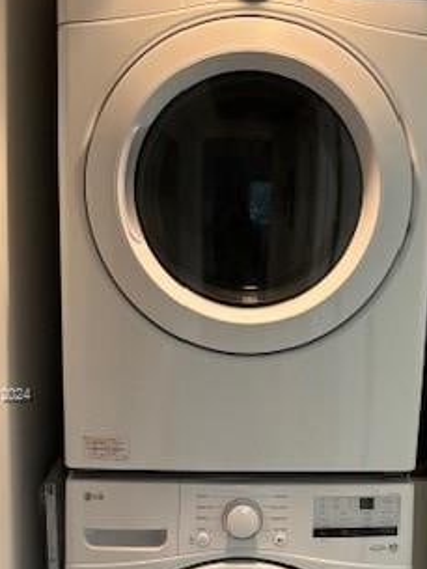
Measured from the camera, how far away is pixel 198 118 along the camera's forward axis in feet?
5.25

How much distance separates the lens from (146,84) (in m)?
1.54

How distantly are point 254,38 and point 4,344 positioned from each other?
2.18 feet

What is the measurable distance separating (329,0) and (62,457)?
106cm

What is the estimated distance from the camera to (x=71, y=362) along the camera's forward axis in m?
1.58

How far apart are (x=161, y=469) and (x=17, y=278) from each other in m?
0.43

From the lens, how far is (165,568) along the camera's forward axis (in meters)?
1.59

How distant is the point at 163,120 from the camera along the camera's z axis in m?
1.59

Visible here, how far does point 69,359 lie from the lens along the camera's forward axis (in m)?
1.59

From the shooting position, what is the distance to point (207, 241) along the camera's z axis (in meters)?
1.61

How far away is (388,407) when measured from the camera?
158cm

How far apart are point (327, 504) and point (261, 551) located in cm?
15

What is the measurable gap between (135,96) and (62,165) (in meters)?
0.17

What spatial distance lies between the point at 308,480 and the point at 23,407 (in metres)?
0.55

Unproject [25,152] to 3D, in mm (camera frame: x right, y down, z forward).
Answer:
(-348, -241, 1723)

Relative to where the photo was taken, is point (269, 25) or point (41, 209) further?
point (41, 209)

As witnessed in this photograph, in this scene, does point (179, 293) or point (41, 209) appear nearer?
point (179, 293)

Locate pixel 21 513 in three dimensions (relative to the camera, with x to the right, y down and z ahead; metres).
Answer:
(-0.36, 0.43, 1.66)

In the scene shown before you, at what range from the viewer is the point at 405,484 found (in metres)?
1.60

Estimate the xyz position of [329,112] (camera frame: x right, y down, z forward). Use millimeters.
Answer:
(200, -292, 1576)
